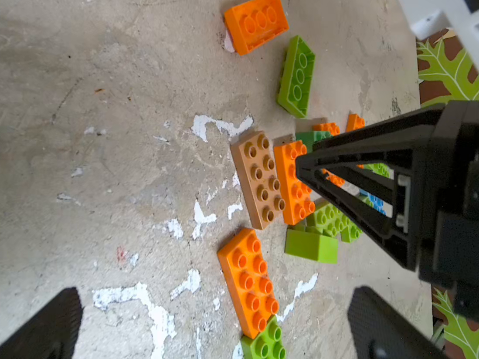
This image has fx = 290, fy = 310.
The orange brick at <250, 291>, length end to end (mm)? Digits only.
66

